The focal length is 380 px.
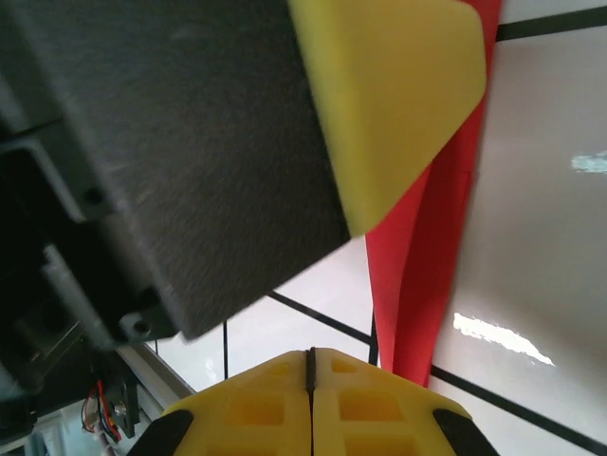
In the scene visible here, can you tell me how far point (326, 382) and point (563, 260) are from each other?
0.067 meters

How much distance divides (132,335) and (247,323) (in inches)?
5.16

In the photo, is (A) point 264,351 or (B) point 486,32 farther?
(A) point 264,351

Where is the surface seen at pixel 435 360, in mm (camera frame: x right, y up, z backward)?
(43, -42, -122)

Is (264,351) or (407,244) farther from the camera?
(264,351)

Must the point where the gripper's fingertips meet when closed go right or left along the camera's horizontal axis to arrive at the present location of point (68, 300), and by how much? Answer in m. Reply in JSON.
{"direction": "left", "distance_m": 0.045}

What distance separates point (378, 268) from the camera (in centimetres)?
13.2

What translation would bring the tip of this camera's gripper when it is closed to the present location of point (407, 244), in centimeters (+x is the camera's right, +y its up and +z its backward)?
(3.2, 3.0, -2.9)

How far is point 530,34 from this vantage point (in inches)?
3.55

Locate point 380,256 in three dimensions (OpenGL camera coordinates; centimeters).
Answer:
(2.7, -0.9, -13.0)

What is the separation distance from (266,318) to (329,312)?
0.146 feet

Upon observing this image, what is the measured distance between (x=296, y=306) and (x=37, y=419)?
335 mm

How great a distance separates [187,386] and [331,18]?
0.274 m

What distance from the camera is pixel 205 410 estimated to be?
0.063 m

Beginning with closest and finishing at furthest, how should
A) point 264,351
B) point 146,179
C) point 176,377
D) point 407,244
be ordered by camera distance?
point 146,179, point 407,244, point 264,351, point 176,377

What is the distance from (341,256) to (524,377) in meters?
0.070

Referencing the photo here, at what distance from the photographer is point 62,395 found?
14.32 inches

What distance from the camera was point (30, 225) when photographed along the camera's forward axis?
2.42 inches

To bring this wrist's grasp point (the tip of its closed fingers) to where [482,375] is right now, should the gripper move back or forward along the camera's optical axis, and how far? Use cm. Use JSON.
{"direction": "forward", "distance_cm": 1.8}

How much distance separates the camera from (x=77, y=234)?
63 millimetres

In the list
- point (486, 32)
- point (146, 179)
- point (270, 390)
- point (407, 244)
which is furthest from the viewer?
point (407, 244)

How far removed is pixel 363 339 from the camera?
0.143m

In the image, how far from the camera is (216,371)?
231 mm

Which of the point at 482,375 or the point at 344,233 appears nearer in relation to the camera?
the point at 344,233

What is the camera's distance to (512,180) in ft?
0.321

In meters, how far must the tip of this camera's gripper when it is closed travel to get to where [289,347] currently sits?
0.085

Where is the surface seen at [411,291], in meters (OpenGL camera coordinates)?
(0.036, -0.020, -0.124)
